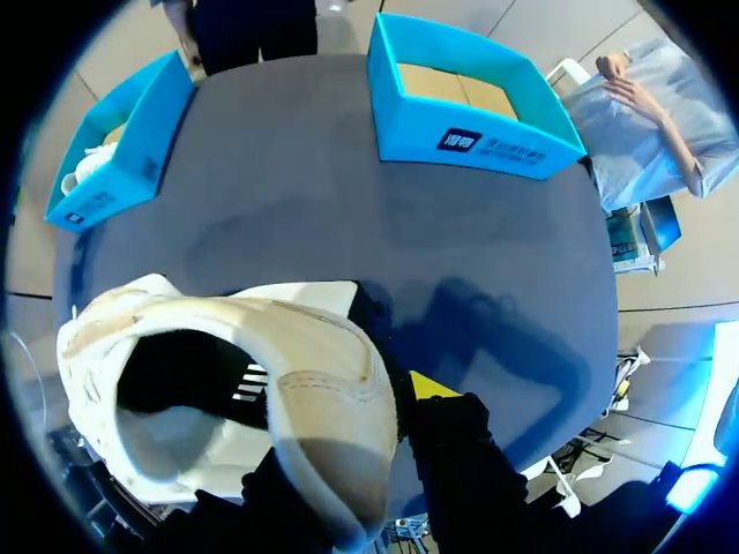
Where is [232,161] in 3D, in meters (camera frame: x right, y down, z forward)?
(-0.247, -0.198, 0.297)

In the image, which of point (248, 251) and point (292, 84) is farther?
point (292, 84)

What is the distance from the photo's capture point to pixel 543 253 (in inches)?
15.66

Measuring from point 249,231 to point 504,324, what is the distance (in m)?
0.417

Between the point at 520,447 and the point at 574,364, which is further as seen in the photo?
the point at 574,364

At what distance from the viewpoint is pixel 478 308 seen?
357 millimetres

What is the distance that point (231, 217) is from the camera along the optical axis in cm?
29.3

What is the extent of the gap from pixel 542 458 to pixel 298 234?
683 mm

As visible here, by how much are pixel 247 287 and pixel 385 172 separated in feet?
0.860

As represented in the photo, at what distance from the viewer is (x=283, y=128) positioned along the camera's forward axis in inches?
12.53

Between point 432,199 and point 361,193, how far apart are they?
109 mm

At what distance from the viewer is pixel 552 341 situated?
0.388 metres

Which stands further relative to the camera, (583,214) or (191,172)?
(583,214)

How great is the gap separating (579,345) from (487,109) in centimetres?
57.3

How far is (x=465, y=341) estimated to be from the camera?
34.9cm

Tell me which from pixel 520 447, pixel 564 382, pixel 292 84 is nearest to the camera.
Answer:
pixel 292 84

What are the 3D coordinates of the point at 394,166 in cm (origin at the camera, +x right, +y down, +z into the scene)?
(1.3, -18.4, 34.9)

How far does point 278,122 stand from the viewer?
31.7 centimetres

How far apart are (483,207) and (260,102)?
0.455 meters

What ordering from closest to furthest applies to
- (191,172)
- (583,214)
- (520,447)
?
(191,172) < (520,447) < (583,214)

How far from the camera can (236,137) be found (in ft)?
0.985

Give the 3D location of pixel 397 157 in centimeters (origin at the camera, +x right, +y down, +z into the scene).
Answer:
(1.9, -19.6, 34.0)

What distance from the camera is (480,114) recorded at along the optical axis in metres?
0.235
